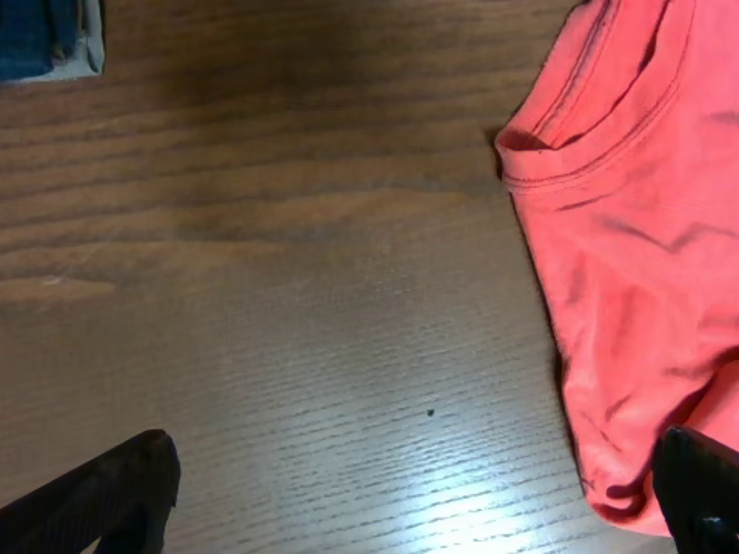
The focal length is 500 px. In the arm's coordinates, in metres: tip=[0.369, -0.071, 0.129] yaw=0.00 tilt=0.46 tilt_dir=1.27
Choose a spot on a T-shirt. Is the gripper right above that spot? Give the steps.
T-shirt: at (702, 139)
Spot straight below the gripper: (371, 343)
Offset right in the image ≈ 0.162 m
Offset up in the image ≈ 0.102 m
Image right, in the arm's axes = (cos(yaw), sin(yaw)) = (cos(0.00), sin(0.00)) = (1.000, 0.000)
Image up, in the arm's axes = (-sin(yaw), cos(yaw)) = (0.000, 1.000)
Move = offset right · image right + offset up · image up = 0.162 · (1.000, 0.000) + 0.102 · (0.000, 1.000) = (0.162, 0.102) m
Goal = tip + move = (0.369, -0.071) + (0.162, 0.102) = (0.531, 0.031) m
Distance to move = √(0.162² + 0.102²) = 0.191 m
Lined up (within 0.02 m)? 0.191 ≥ 0.02, so no
